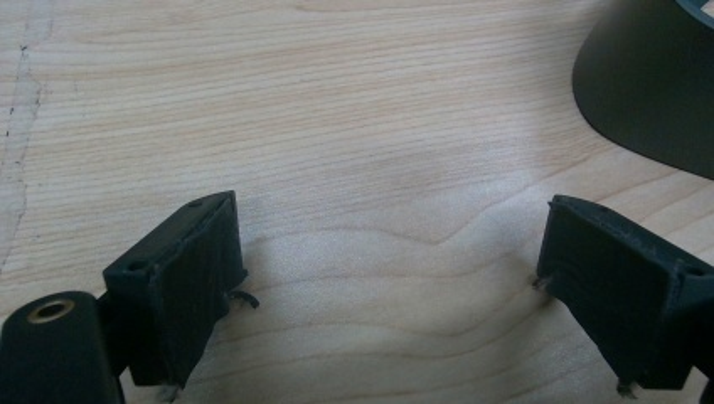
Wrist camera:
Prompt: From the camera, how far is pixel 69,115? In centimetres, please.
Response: 12.3cm

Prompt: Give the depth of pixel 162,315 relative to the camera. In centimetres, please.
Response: 6.0cm

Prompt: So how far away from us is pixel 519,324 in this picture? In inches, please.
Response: 3.7in

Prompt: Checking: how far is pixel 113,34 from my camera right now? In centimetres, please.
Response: 14.1cm

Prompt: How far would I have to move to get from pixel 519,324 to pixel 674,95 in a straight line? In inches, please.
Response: 2.8in

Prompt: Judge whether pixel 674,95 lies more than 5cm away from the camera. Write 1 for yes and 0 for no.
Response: 1

